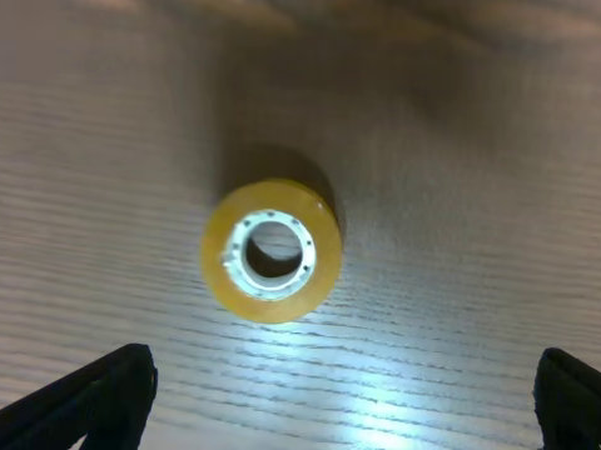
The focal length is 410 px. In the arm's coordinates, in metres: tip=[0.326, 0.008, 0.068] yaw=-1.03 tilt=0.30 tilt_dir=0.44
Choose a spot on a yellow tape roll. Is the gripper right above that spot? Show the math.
Yellow tape roll: at (271, 300)
Going straight down, the gripper lands at: (333, 287)
Error right in the picture ≈ -0.024 m
Error up in the picture ≈ -0.005 m
Picture right, in the arm's axes = (cos(yaw), sin(yaw)) = (cos(-1.03), sin(-1.03)) = (0.515, -0.857)
Picture up, in the arm's axes = (-sin(yaw), cos(yaw)) = (0.857, 0.515)
Move = error right × picture right + error up × picture up = -0.024 × (0.515, -0.857) + (-0.005) × (0.857, 0.515) = (-0.017, 0.018) m
Goal = tip + move = (0.326, 0.008) + (-0.017, 0.018) = (0.309, 0.026) m
Length of the move = √((-0.017)² + 0.018²) = 0.025 m
Lined up (within 0.02 m)? 0.025 ≥ 0.02, so no
